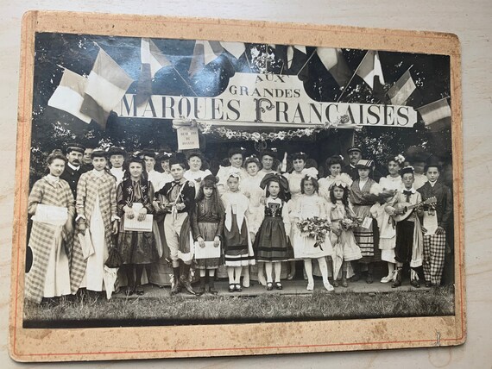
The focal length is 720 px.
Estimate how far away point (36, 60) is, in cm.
28.3
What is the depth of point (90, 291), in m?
0.280
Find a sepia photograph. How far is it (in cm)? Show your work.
Pixel: (236, 183)
Edges: (29, 183), (457, 183)
Span in the image = 457 - 29 = 428 px
Physical span ≈ 17.2 cm
Distance = focal length · physical span / span in the image = 720 · 17.2 / 428 = 28.9 cm
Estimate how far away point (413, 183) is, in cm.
30.1
